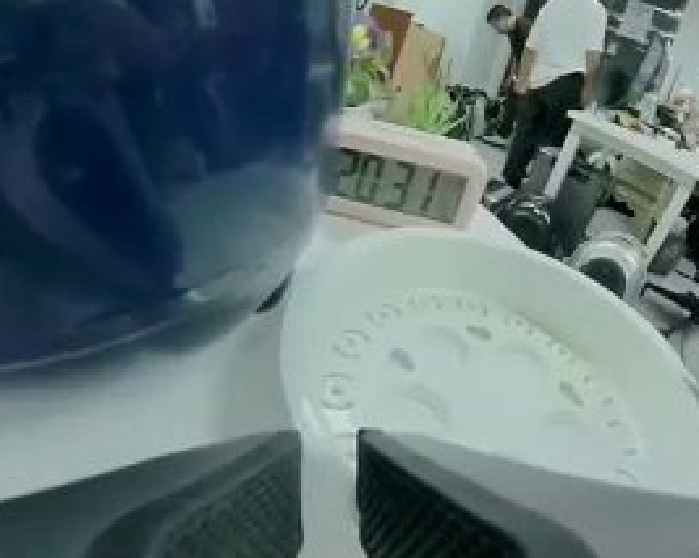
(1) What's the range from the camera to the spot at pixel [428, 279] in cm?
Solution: 21.5 centimeters
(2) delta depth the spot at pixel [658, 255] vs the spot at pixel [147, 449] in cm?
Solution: 199.9 centimeters
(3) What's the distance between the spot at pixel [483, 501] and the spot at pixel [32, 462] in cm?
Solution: 17.0 centimeters
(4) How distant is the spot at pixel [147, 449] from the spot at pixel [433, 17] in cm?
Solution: 387.0 centimeters
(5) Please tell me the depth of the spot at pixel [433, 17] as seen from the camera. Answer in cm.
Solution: 306.5 centimeters
